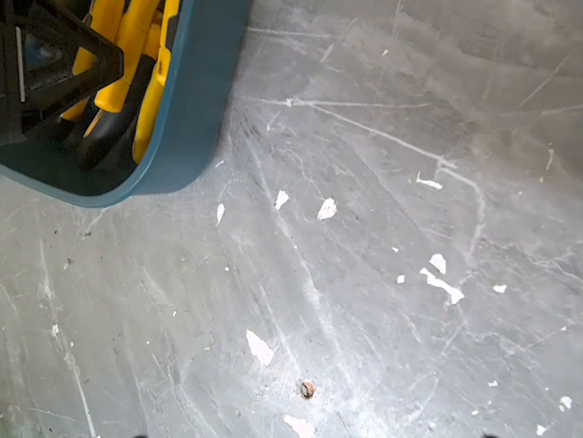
Please give distance of the worktop near column 540, row 162 from the spot at column 435, row 188. (Unit: metres) Format: JSON
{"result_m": 0.048}

So how far away from us is the worktop near column 540, row 162 in this picture (metres)? Format: JSON
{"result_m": 0.199}

Find the distance between the spot at column 565, row 378 and the camera. (Unit: metres) Format: JSON
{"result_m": 0.195}

What's the range from the camera to the spot at column 250, row 390 (metres)? Format: JSON
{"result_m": 0.260}

